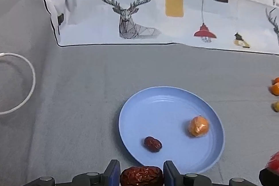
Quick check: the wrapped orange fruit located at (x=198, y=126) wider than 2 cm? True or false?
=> True
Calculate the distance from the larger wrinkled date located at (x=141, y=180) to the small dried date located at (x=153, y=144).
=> 22.2 cm
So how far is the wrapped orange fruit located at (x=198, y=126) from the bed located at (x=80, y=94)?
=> 24.4 cm
